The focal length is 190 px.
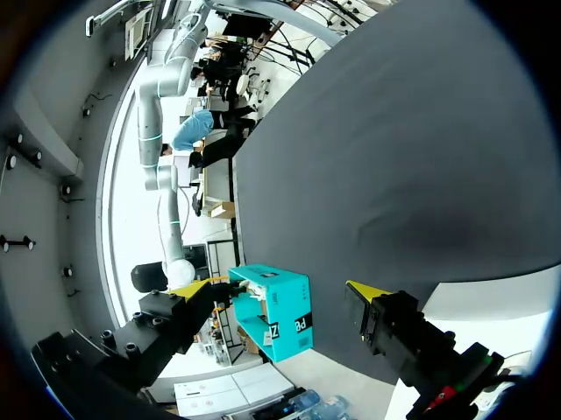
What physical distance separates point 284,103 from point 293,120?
0.358ft

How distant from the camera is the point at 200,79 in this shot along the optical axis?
3.252 metres

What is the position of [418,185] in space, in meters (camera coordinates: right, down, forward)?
(0.259, -0.055, 0.270)

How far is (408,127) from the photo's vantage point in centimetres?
26.7

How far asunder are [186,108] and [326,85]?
3.890m

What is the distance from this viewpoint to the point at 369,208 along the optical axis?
0.372 metres

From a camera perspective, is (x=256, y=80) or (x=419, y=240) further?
(x=256, y=80)

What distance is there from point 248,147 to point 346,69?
0.683m

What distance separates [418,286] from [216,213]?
9.672 ft

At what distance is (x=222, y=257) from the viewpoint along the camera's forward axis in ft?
10.697

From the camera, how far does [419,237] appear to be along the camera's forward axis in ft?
0.889

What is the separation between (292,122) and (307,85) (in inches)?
5.93

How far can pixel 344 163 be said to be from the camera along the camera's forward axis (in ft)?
1.399

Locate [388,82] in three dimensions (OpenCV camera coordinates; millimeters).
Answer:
(243, -292, 276)

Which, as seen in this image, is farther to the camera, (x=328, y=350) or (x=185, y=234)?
(x=185, y=234)

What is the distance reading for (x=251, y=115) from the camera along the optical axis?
2893 mm

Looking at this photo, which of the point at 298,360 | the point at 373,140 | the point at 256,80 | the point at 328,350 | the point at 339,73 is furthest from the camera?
the point at 256,80

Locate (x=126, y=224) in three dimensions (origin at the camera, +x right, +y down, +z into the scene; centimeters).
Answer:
(-254.8, 16.8, 232.6)

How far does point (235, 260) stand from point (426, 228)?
11.237ft

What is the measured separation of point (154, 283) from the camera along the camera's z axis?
1686 mm

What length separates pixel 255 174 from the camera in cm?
88.1

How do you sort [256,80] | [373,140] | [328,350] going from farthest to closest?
[256,80] > [328,350] > [373,140]

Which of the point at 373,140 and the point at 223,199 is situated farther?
the point at 223,199
